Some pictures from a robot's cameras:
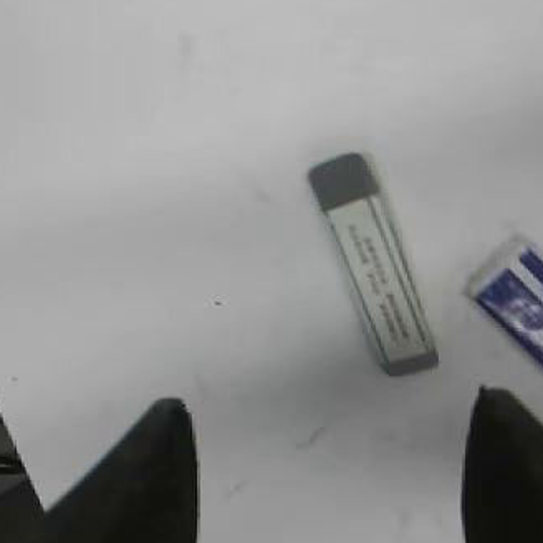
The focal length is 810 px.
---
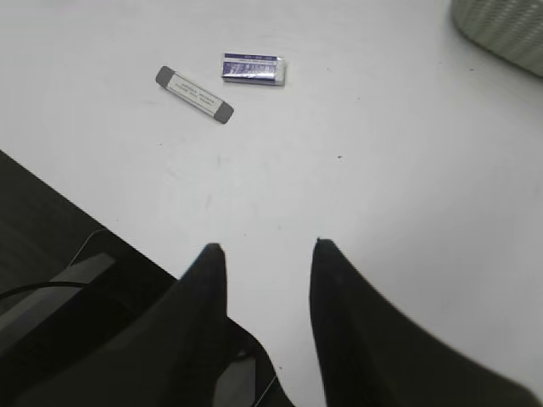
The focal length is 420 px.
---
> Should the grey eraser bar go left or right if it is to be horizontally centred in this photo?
Right.
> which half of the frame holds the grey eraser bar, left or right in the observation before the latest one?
Right.
